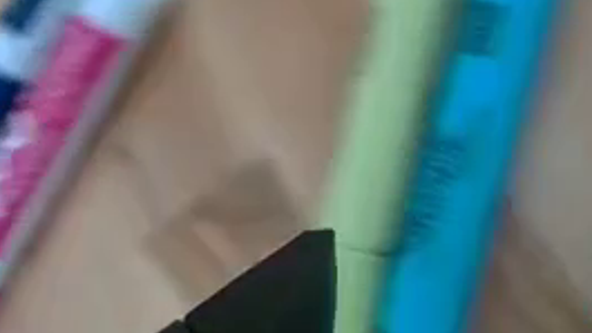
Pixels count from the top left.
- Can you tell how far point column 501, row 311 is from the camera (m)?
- 0.151 m
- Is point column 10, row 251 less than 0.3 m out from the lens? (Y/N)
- Y
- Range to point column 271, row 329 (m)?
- 0.075 m
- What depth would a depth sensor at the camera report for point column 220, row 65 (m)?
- 0.188 m
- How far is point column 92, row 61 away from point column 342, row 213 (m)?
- 0.076 m
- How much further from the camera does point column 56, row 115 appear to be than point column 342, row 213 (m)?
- 0.034 m
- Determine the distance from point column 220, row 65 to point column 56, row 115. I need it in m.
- 0.041 m
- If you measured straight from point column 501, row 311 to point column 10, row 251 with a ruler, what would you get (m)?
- 0.122 m
